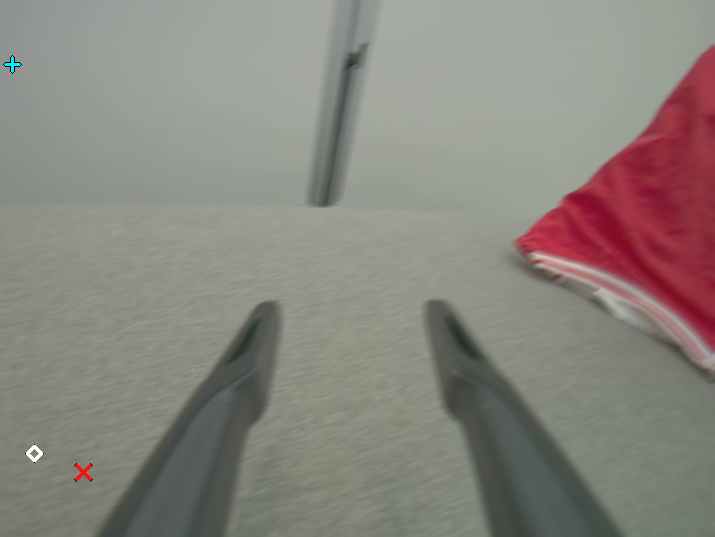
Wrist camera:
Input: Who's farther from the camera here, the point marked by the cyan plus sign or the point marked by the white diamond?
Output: the point marked by the cyan plus sign
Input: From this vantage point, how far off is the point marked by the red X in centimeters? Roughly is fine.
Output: 12cm
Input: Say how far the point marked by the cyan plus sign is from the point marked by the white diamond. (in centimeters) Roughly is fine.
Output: 53cm
